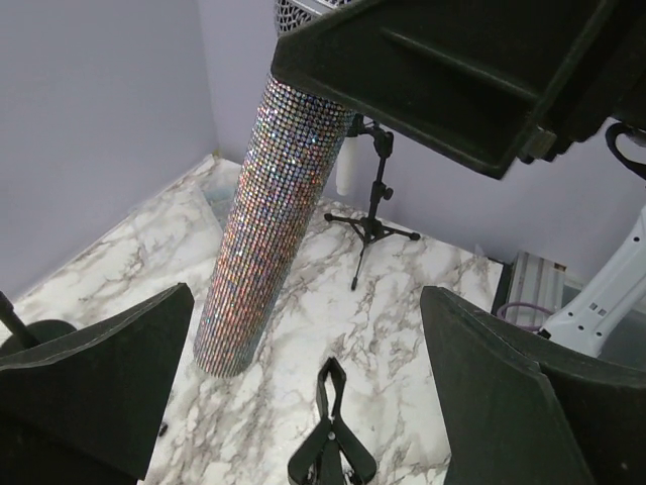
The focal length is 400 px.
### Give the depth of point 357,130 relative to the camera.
~63.8 cm

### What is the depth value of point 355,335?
~64.7 cm

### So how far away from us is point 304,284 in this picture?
~71.4 cm

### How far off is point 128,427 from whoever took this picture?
~10.1 cm

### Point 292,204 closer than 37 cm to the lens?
yes

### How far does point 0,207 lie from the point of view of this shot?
~58.6 cm

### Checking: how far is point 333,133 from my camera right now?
~15.9 cm

